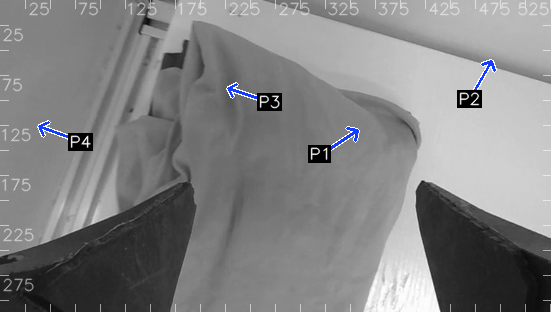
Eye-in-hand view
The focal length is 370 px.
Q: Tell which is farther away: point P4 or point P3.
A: point P4
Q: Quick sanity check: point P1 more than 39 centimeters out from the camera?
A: No.
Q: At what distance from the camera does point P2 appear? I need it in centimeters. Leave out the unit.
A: 35.9
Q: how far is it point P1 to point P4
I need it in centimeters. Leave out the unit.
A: 28.4
